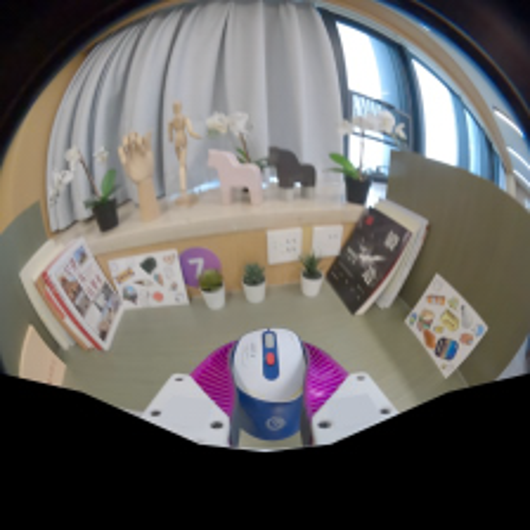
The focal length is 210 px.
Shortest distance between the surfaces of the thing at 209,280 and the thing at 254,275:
2 in
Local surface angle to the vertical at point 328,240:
4°
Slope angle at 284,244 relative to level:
85°
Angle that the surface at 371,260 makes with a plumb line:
25°
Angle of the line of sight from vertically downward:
58°
